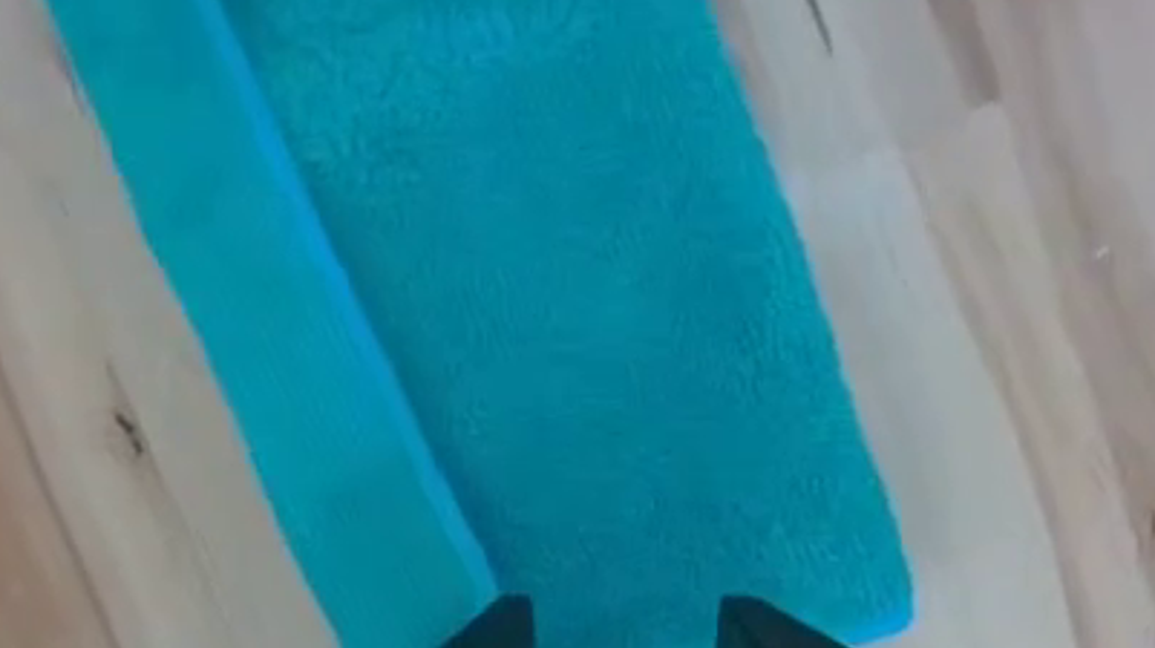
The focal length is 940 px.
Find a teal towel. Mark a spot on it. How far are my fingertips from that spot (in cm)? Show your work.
Where the fingertips would meet: pixel (628, 625), depth ~ 10.9 cm
Teal towel: pixel (439, 151), depth ~ 19.8 cm
Ahead = object depth - fingertip depth = 19.8 - 10.9 = 8.9 cm
Right of the fingertips ~ -3.1 cm
Down from the fingertips ~ -8.5 cm
Distance = sqrt(ahead**2 + right**2 + down**2) = sqrt(8.9**2 + (-3.1)**2 + (-8.5)**2) = 12.7 cm
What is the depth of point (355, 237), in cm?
20.1
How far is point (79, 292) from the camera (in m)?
0.21
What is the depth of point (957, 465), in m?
0.20
